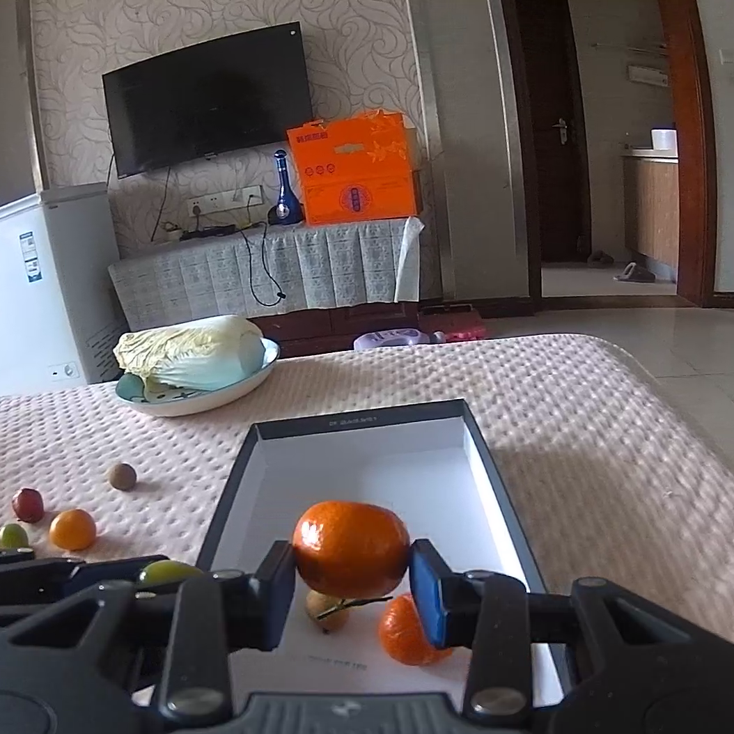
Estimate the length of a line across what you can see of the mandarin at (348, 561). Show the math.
Actual span ≈ 2.6 cm
Opposite edges: (345, 599), (355, 502)
Span in pixels = √((355 - 345)² + (599 - 502)²) = 98 px
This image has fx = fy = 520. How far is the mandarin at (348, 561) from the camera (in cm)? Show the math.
Depth = focal length × actual span / span in pixels = 520 × 2.6 / 98 = 13.8 cm
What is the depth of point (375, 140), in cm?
153.8
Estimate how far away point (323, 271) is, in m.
1.807
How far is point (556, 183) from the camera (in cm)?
297.7
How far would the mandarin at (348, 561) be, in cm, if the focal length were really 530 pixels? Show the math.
Depth = focal length × actual span / span in pixels = 530 × 2.6 / 98 = 14.1 cm
